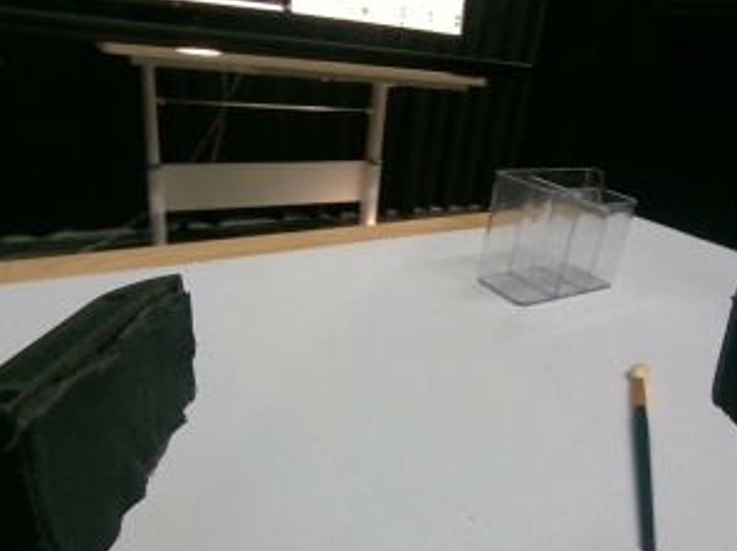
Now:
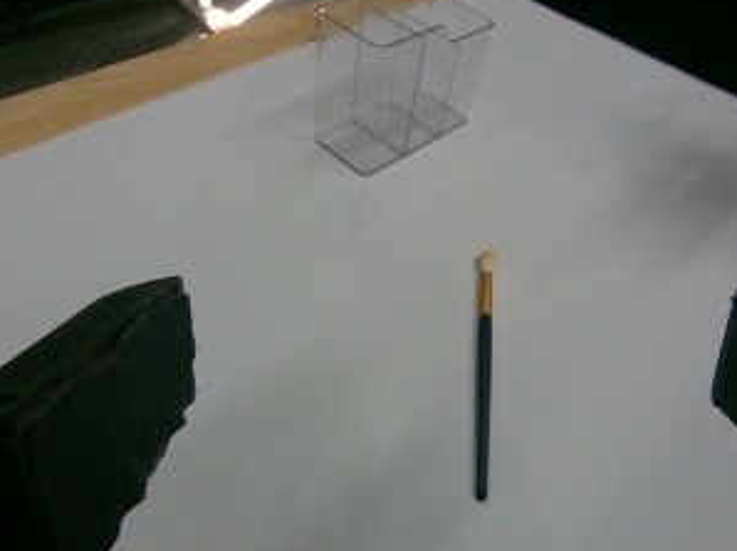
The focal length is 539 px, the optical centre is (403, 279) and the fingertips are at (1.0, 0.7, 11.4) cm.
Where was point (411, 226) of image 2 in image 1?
[562, 342]
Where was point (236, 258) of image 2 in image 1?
[401, 338]
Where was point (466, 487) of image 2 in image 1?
[630, 542]
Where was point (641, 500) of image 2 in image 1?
out of view
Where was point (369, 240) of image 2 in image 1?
[523, 345]
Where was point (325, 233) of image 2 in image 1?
[483, 335]
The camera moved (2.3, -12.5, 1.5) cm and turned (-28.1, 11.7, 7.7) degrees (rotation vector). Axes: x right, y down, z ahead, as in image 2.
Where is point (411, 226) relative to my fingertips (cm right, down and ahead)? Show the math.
Match in image 1: (562, 342)
Lens distortion: small
Without the rotation = (562, 342) rotated by (28.1, -11.7, -7.7) degrees = (442, 54)
Parallax in y = 54 - 226 = -172 px
Pixels from centre = 54 - 279 = -225 px
Depth = (focal length * move down - pixels from centre * move ahead) / parallax = (539 * (-12.5) - (-225) * 1.5) / (-172) = (-6737.5 - (-337.5)) / (-172) = -6400 / (-172) = 37.2 cm
Right of the camera = (x - centre x) * depth / focal length = (411 - 403) * 37.2 / 539 = 0.6 cm
Down from the camera = (y - centre y) * depth / focal length = (226 - 279) * 37.2 / 539 = -3.7 cm
Offset = (right, down, depth) - fingertips = (0.6, -3.7, 37.2) - (1.0, 0.7, 11.4) = (-0.4, -4.4, 25.8) cm
If I closed now, would that point be between the fingertips? no
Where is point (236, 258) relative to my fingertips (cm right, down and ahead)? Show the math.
Match in image 1: (401, 338)
Lens distortion: small
Without the rotation = (401, 338) rotated by (28.1, -11.7, -7.7) degrees = (273, 69)
Parallax in y = 69 - 258 = -189 px
Pixels from centre = 69 - 279 = -210 px
Depth = (focal length * move down - pixels from centre * move ahead) / parallax = (539 * (-12.5) - (-210) * 1.5) / (-189) = (-6737.5 - (-315)) / (-189) = -6422.5 / (-189) = 34.0 cm
Right of the camera = (x - centre x) * depth / focal length = (236 - 403) * 34.0 / 539 = -10.5 cm
Down from the camera = (y - centre y) * depth / focal length = (258 - 279) * 34.0 / 539 = -1.3 cm
Offset = (right, down, depth) - fingertips = (-10.5, -1.3, 34.0) - (1.0, 0.7, 11.4) = (-11.5, -2.0, 22.6) cm
If I closed now, would that point be between the fingertips? no
